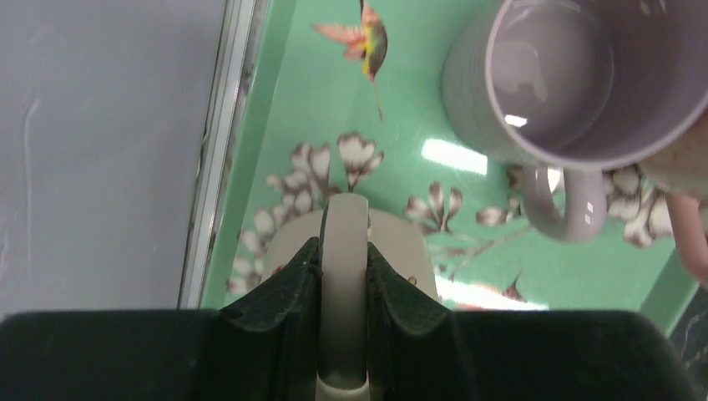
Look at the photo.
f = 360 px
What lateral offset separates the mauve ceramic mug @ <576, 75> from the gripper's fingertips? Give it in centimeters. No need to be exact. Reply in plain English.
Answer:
The lateral offset of the mauve ceramic mug @ <576, 75> from the gripper fingertips is 14 centimeters right.
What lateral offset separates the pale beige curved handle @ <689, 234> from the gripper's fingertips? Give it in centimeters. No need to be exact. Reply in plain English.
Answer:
The lateral offset of the pale beige curved handle @ <689, 234> from the gripper fingertips is 18 centimeters right.
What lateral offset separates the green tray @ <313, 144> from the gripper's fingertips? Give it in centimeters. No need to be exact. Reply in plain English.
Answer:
The lateral offset of the green tray @ <313, 144> from the gripper fingertips is 2 centimeters left.
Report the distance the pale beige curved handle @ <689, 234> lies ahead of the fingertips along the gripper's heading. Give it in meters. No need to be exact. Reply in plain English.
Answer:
Along where the gripper points, the separation between its tips and the pale beige curved handle @ <689, 234> is 0.02 meters.
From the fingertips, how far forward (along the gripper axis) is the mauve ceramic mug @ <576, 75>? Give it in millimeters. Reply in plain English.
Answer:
The remaining forward travel before the fingers are even with the mauve ceramic mug @ <576, 75> is 113 millimeters.
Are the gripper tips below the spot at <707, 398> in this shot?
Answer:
No.
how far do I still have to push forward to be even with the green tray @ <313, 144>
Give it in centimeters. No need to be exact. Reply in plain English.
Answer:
Counting only the direction the gripper points, the green tray @ <313, 144> is ahead of the jaw tips by 11 centimeters.
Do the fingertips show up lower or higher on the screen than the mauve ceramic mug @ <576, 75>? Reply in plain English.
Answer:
In the photo, the fingertips appear lower than the mauve ceramic mug @ <576, 75>.
